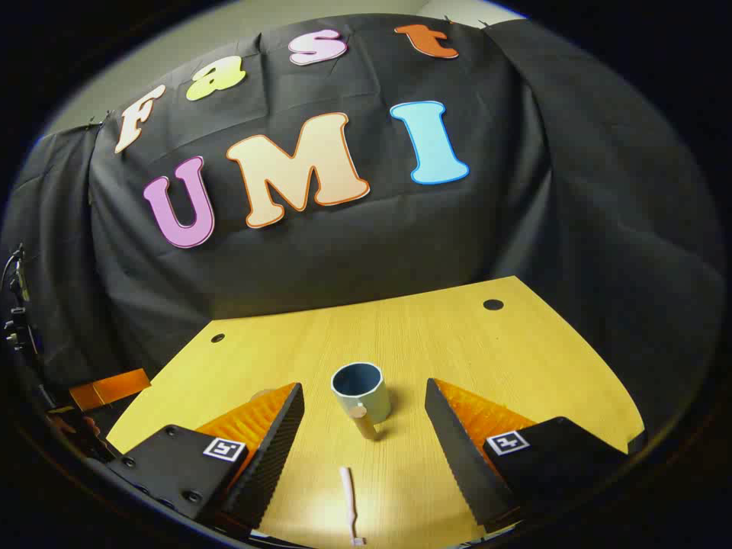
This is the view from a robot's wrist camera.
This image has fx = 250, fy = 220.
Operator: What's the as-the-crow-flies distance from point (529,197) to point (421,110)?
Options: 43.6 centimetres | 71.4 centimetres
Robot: 43.6 centimetres
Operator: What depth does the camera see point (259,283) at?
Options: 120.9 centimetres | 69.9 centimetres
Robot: 69.9 centimetres
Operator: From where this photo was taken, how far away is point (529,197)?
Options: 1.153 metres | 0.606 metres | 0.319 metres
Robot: 0.606 metres
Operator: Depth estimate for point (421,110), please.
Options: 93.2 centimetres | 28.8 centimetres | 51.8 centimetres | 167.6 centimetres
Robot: 51.8 centimetres
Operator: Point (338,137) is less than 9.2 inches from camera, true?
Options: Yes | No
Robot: No
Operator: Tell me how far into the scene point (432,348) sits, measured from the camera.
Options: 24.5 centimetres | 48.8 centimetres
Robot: 48.8 centimetres
